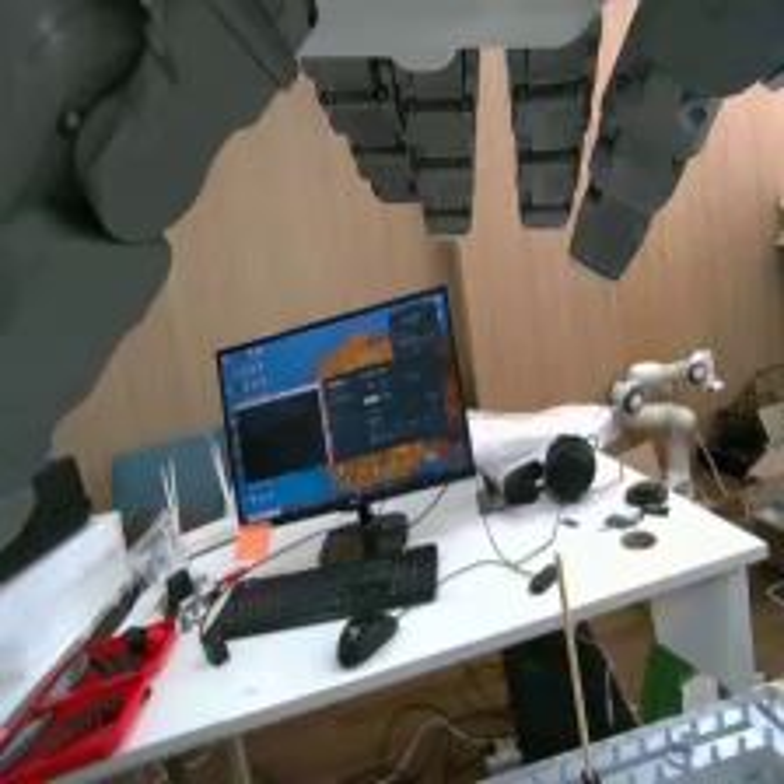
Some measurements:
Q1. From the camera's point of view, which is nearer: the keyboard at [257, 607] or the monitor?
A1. The keyboard.

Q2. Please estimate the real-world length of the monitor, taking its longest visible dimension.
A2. Around 0.532 m.

